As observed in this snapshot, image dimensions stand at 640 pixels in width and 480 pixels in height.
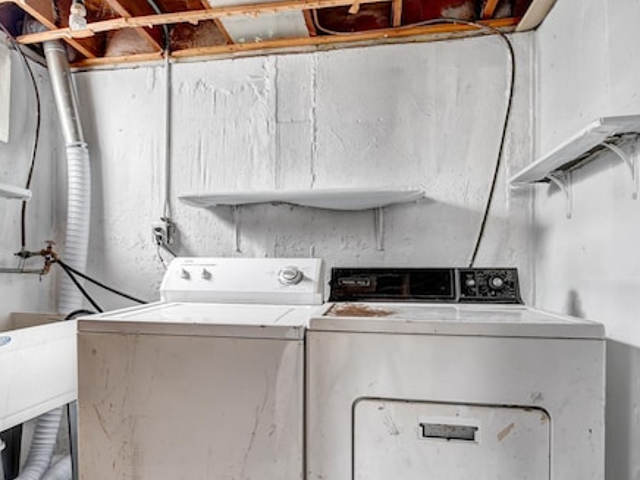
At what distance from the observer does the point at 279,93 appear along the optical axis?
240 cm

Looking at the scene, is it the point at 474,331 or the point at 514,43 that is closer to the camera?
the point at 474,331

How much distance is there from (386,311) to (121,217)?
1823 mm

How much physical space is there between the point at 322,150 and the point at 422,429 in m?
1.62

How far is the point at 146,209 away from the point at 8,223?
28.5 inches

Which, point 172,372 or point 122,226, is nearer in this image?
point 172,372

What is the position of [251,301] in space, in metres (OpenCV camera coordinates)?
(-0.32, 0.29, 1.81)

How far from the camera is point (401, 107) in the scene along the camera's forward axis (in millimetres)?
2309

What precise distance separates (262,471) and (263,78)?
6.81 ft

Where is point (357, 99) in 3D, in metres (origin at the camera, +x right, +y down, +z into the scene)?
(0.20, -0.79, 2.34)

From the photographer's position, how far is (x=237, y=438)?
1203 millimetres

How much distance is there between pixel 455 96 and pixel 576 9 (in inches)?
24.2

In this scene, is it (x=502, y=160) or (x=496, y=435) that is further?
(x=502, y=160)

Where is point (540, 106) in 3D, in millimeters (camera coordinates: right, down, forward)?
(1127, -677, 2177)

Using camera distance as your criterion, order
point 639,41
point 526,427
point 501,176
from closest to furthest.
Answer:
1. point 526,427
2. point 639,41
3. point 501,176

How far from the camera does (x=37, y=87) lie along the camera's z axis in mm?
2392

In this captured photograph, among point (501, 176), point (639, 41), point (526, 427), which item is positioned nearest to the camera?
point (526, 427)

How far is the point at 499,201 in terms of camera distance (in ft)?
7.35

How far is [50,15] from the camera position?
7.13 ft

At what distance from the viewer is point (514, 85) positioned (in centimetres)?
226

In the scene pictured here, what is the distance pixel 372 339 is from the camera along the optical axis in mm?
1197

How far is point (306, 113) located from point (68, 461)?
2.31 meters

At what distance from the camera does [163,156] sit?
2.44 m
